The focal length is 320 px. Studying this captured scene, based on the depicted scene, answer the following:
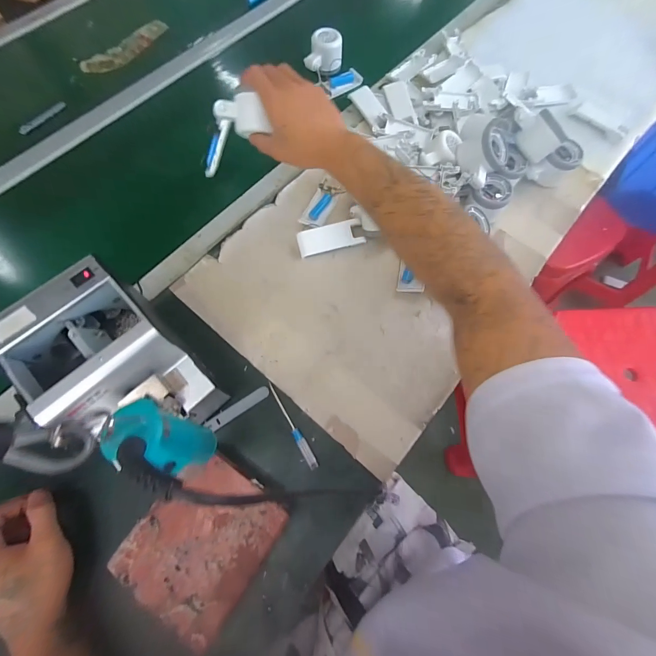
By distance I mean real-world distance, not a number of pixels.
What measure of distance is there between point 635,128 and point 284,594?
3.006ft

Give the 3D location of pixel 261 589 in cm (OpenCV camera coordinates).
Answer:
(-7.4, 29.1, 36.1)

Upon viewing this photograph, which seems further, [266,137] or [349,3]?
[349,3]

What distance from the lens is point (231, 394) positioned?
0.425 m

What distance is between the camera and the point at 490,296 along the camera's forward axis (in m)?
0.260

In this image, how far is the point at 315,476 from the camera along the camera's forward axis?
0.395m

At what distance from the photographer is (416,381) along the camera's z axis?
0.441 metres

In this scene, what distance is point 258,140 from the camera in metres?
0.447

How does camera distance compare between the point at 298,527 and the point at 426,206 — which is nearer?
the point at 426,206

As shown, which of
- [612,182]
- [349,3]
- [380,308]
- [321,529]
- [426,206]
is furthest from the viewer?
[349,3]

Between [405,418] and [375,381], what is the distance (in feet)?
0.205

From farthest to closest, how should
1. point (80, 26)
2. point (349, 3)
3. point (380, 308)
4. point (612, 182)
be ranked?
point (349, 3) → point (612, 182) → point (80, 26) → point (380, 308)

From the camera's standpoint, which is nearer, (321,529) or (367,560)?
(321,529)

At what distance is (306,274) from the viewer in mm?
496

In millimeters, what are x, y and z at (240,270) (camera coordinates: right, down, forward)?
(-134, -87, 493)

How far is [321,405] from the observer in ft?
1.406

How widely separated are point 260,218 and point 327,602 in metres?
0.634

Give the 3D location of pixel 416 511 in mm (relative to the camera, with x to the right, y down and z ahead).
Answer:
(152, 314, 553)

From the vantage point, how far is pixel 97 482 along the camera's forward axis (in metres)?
0.375

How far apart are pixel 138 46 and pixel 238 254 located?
1.891 feet

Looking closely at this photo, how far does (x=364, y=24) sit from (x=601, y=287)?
165.5cm

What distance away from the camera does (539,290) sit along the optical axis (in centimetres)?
82.4

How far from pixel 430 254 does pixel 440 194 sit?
0.067 metres
